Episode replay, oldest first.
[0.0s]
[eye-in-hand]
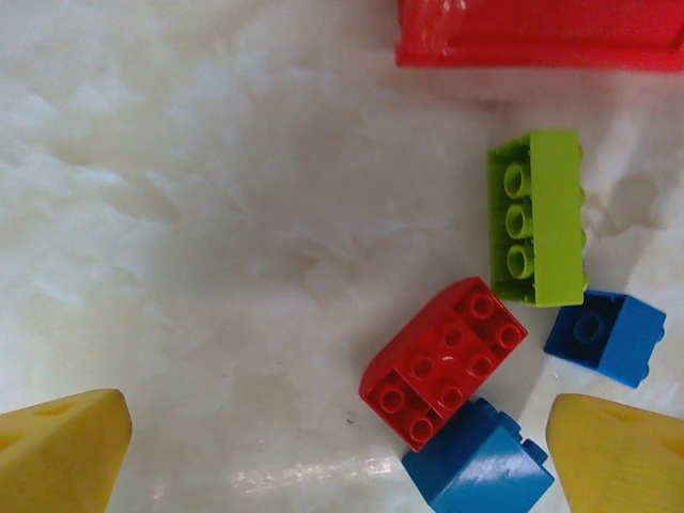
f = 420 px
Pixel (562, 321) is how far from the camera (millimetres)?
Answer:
About 182mm from the camera.
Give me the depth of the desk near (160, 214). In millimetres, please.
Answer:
Approximately 160mm.
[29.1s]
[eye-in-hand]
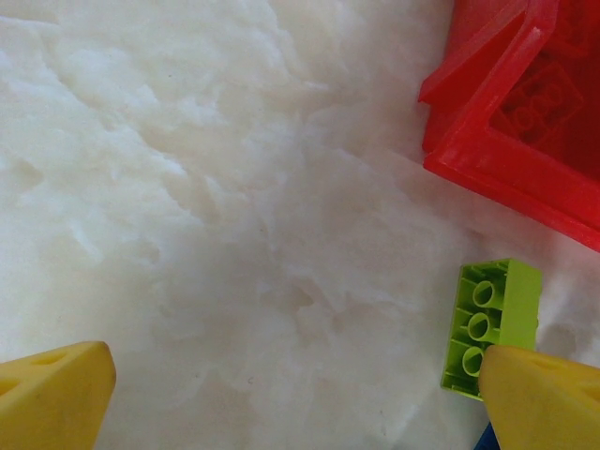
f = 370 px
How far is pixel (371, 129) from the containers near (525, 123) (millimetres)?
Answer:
About 86mm.
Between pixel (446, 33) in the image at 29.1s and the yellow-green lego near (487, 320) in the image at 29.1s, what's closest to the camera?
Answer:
The yellow-green lego near (487, 320) in the image at 29.1s sits closer.
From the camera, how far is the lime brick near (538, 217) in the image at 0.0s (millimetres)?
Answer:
I'd estimate 150mm.
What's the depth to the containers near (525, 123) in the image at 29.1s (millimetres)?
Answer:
Roughly 201mm from the viewpoint.
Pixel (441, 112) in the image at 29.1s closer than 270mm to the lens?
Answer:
Yes.
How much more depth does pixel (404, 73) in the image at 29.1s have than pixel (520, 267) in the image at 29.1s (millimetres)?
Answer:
43mm behind.
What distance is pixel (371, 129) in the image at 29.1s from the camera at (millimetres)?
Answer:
About 196mm.
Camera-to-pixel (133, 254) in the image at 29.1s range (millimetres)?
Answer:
149mm.
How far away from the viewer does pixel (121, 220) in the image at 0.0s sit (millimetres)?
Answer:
Close to 158mm.
